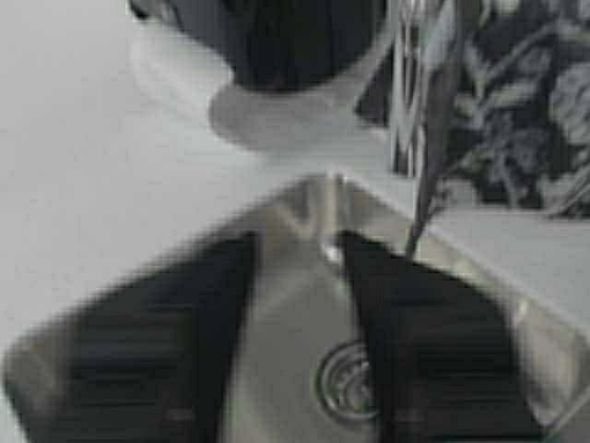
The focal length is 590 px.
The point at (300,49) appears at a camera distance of 51.2cm.
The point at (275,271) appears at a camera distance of 63.6cm.
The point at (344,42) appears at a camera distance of 55.5cm.
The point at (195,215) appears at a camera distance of 58.0cm.
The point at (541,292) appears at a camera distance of 47.6cm.
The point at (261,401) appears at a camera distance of 58.6cm.
